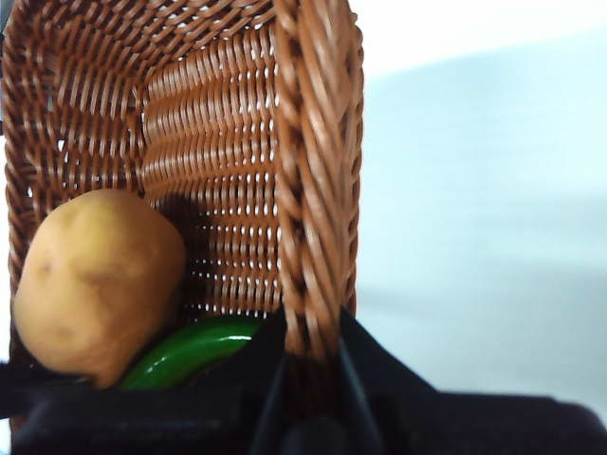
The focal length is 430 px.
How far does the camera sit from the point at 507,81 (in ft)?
1.03

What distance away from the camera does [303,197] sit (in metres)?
0.10

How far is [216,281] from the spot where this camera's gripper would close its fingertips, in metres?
0.09

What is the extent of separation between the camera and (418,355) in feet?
0.94

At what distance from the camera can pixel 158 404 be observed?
2.21 inches

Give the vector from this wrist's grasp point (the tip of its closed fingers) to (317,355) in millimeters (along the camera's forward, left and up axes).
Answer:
(-22, 0, -1)

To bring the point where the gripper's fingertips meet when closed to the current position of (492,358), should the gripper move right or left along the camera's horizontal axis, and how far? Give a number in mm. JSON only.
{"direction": "right", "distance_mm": 109}

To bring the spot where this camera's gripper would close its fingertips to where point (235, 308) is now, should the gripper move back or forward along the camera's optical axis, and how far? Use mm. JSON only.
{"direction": "forward", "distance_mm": 67}

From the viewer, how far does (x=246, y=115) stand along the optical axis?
0.20 metres

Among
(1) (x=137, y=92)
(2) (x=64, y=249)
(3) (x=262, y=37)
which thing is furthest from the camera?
(1) (x=137, y=92)

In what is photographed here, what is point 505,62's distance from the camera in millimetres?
321

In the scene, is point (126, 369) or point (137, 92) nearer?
point (126, 369)

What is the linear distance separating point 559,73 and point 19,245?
34.2 cm

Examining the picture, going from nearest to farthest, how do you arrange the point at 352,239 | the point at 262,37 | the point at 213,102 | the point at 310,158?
the point at 310,158
the point at 352,239
the point at 262,37
the point at 213,102

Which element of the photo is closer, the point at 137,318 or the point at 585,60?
the point at 137,318

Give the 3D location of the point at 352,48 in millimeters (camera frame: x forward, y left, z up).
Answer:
(109, -10, 45)

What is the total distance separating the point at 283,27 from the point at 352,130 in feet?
0.10

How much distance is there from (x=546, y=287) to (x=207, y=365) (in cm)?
20.3

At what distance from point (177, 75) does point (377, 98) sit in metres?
0.20

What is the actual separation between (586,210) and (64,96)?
301 millimetres

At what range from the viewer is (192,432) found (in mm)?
53

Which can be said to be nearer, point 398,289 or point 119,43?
point 119,43

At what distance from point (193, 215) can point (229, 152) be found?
3.8cm

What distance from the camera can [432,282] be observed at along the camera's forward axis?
11.65 inches

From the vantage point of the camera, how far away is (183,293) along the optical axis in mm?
209

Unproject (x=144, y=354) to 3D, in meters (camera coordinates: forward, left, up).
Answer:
(0.175, 0.068, -0.052)

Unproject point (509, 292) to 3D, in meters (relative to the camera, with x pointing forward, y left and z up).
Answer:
(0.267, -0.123, -0.041)
